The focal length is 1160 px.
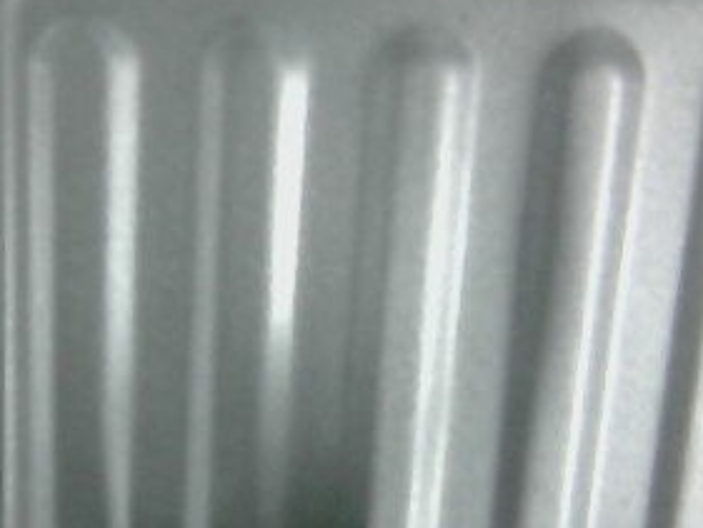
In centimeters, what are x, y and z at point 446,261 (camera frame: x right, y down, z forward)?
(1.2, 0.0, 14.8)

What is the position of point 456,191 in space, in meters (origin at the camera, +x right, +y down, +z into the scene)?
(0.013, -0.009, 0.146)

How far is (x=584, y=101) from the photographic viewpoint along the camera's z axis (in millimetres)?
146

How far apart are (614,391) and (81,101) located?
7.6cm

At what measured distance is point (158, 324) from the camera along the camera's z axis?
14.5 centimetres

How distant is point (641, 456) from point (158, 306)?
6.5 centimetres

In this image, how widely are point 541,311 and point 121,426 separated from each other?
0.181 ft

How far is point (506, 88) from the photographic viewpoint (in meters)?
0.14

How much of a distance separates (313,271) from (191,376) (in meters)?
0.02

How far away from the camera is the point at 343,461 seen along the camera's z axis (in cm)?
15.1

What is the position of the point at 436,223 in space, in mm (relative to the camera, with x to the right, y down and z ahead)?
(10, -5, 147)

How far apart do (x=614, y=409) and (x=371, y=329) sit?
33mm

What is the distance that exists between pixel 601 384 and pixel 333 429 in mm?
34

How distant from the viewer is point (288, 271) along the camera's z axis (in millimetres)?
146

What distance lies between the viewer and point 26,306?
14.2 centimetres

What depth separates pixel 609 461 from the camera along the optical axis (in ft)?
0.51

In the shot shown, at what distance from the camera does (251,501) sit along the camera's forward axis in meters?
0.15

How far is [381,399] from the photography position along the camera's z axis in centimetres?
15.0
